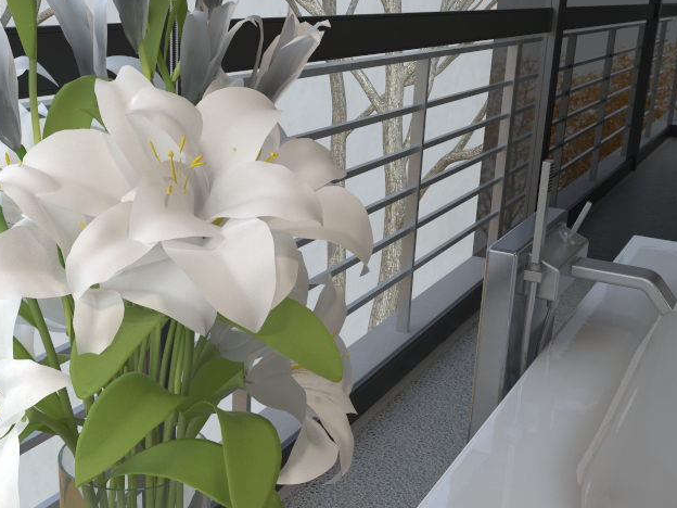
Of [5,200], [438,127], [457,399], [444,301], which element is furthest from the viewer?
[444,301]

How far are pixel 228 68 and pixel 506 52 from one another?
4.64 m

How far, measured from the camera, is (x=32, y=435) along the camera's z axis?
3873 mm

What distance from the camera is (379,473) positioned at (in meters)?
2.37

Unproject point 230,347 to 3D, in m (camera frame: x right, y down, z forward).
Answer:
(-0.11, 0.09, 0.95)

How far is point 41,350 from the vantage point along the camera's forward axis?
7.86 feet

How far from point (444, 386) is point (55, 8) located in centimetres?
220

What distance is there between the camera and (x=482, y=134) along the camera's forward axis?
4375 millimetres

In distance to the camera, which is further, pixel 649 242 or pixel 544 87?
pixel 544 87

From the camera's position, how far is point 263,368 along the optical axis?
32.7 inches

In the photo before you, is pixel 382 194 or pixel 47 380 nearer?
pixel 47 380

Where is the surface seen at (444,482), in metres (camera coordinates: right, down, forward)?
(0.15, 0.32, 1.35)

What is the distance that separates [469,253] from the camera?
446 cm

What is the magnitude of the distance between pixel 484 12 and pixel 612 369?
1.58 metres

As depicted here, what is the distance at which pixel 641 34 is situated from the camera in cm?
373

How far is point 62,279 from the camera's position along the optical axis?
74 cm

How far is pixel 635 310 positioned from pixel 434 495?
3.21ft

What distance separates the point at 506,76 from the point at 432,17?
3667 millimetres

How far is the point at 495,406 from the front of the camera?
6.00ft

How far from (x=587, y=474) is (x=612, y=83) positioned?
2.68 m

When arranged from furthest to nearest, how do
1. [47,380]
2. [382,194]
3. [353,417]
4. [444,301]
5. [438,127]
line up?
[444,301]
[438,127]
[382,194]
[353,417]
[47,380]

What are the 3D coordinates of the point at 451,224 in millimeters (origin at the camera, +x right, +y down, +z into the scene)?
(487, -128, 4117)

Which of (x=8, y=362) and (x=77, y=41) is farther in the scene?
(x=77, y=41)
